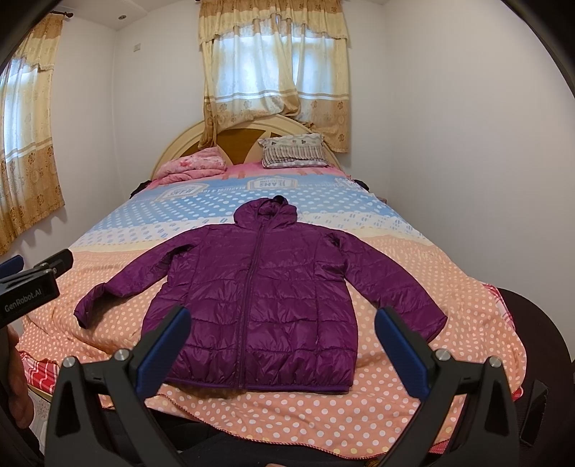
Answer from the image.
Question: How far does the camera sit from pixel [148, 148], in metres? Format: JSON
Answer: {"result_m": 1.796}

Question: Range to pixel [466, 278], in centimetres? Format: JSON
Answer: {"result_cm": 41.8}

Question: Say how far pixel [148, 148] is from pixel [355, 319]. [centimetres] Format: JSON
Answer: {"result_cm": 234.7}

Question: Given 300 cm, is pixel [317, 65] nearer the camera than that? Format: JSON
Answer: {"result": true}

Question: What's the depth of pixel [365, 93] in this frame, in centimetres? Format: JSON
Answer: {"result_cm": 160.9}

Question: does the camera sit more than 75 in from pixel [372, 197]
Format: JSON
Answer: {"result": false}

